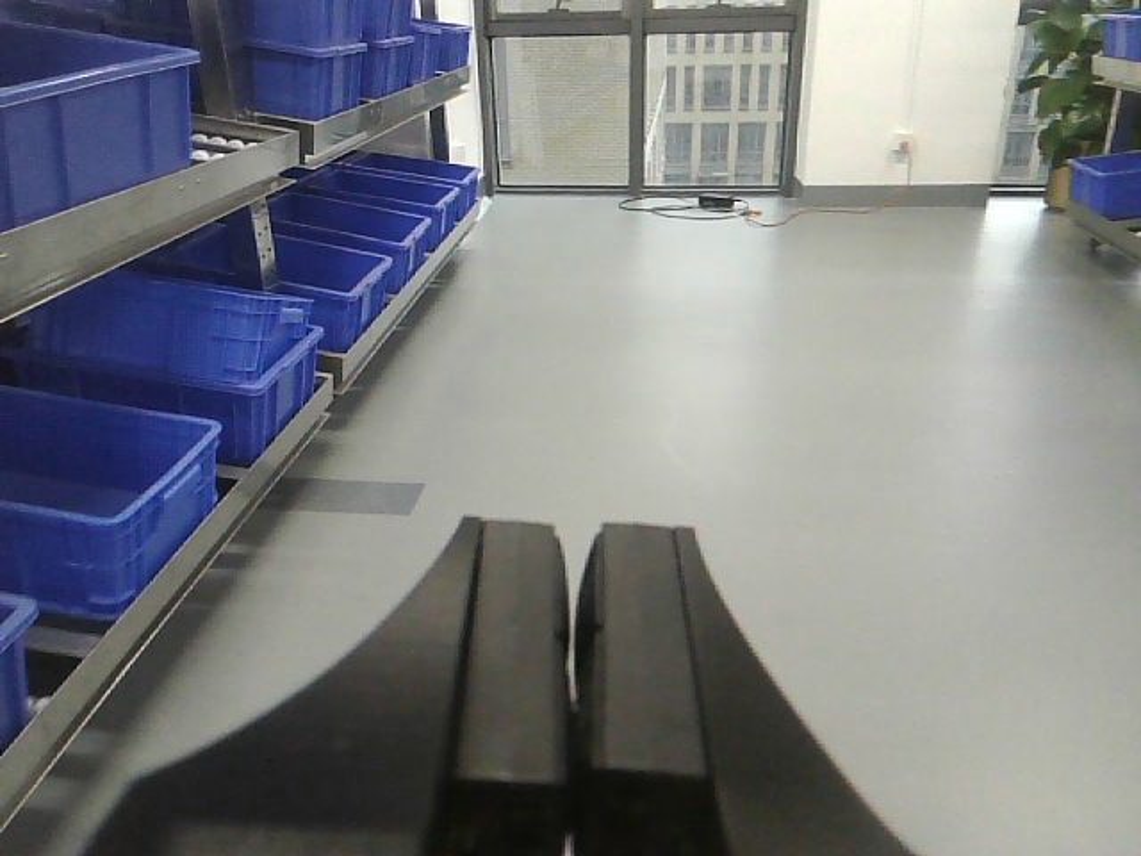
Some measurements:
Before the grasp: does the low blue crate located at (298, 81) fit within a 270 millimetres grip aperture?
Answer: yes
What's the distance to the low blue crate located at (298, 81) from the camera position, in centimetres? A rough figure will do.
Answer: 195 centimetres
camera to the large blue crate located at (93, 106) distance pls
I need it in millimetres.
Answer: 1179 millimetres
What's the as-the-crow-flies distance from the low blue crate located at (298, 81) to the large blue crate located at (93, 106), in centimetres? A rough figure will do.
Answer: 83 centimetres
